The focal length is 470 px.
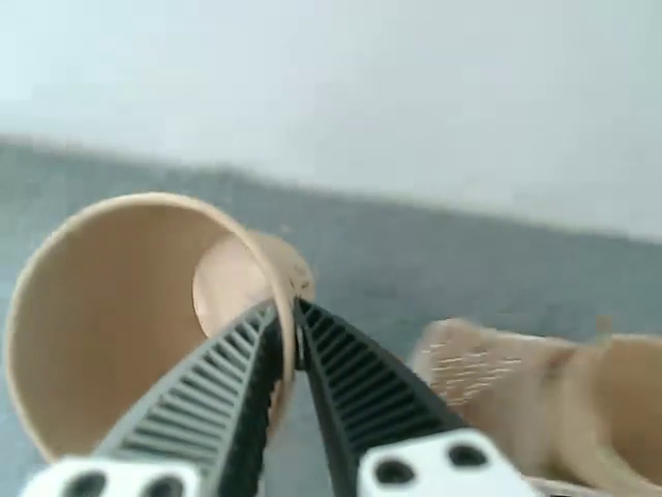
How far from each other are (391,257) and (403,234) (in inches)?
1.17

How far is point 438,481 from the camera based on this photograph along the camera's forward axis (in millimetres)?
71

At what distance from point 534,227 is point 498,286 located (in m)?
0.094

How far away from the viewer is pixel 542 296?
0.473m

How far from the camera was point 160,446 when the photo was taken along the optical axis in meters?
0.082

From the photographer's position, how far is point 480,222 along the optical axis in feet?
1.643

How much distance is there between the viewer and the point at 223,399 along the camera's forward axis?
3.72 inches

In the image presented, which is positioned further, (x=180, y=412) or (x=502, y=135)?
(x=502, y=135)

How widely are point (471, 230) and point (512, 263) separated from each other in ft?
0.173

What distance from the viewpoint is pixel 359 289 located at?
45.7 cm

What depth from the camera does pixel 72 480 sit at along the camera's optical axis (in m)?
0.072

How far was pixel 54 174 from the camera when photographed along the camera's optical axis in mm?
491

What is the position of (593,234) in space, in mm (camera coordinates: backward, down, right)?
(-526, -13, 301)

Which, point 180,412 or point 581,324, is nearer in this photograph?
point 180,412

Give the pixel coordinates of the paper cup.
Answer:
(103, 312)

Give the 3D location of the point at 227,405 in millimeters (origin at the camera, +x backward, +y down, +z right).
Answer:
(-93, 31, -19)

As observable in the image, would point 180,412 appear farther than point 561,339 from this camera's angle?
No

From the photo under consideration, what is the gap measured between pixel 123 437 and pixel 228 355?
0.029 metres
